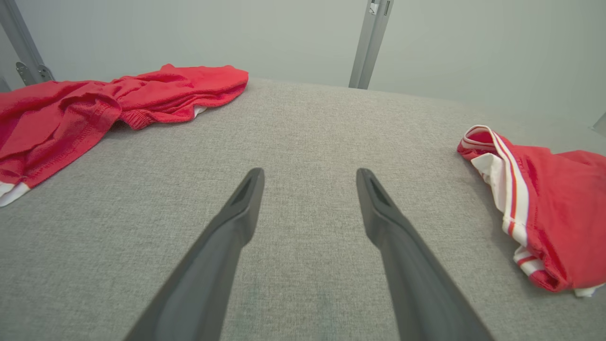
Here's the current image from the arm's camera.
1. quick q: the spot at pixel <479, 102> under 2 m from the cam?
yes
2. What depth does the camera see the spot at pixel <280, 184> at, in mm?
215 mm
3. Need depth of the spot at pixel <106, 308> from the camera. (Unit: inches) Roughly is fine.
5 in
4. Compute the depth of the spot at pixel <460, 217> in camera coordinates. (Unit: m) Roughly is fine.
0.21 m
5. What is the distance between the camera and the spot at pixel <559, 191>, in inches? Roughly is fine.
8 in
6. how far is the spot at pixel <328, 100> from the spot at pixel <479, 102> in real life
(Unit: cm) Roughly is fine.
73 cm
